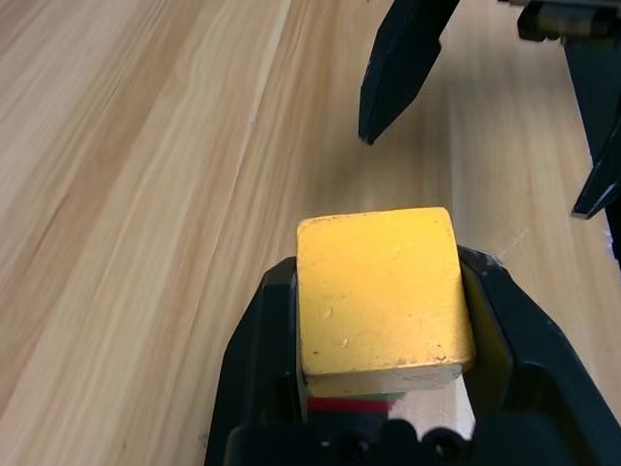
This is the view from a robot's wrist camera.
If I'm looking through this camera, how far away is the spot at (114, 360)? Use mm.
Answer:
221 millimetres
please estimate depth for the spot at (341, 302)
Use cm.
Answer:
10.5 centimetres
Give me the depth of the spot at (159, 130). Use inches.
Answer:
12.0 inches
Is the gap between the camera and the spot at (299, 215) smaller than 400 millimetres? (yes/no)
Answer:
yes
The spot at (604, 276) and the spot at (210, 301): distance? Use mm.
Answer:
219 millimetres
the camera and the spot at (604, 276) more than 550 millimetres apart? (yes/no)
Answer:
no
